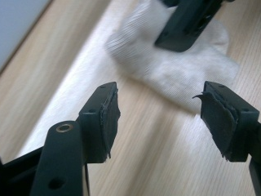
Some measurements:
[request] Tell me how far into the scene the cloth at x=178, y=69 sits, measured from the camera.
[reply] 0.121 m
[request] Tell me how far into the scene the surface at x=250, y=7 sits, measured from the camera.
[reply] 0.150 m
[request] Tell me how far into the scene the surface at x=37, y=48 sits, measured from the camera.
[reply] 0.151 m
